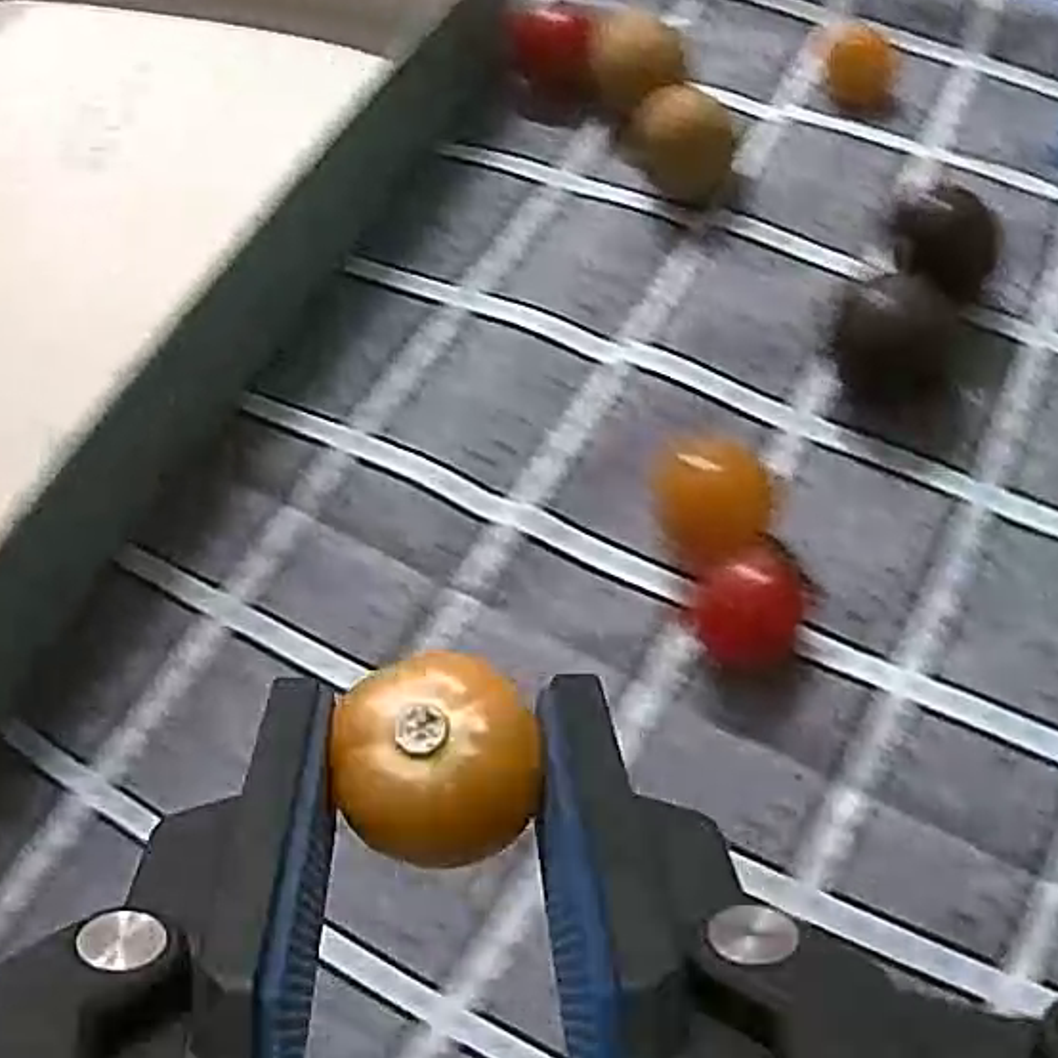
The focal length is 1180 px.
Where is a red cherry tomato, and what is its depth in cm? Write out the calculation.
Location: (747, 613)
Edges: (700, 637), (804, 585)
Apparent size = √((804 − 700)² + (637 − 585)²) = 116 px
Actual size ≈ 1.9 cm
Depth = focal length × actual size ÷ apparent size = 1180 × 1.9 ÷ 116 = 19.3 cm
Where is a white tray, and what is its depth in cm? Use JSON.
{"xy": [58, 182], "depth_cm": 30.8}
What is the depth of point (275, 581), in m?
0.226
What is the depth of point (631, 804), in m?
0.098
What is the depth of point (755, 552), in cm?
19.2
